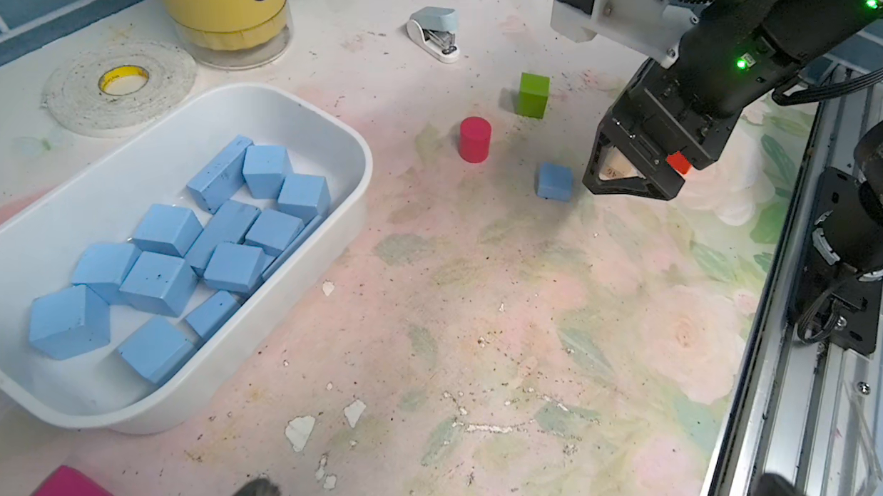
is the blue cube seen at (69, 314) more right than the gripper fingers
no
Is the blue cube seen at (69, 314) beyond where the jaws end up after a 390 millimetres advance along their pointing direction?
no
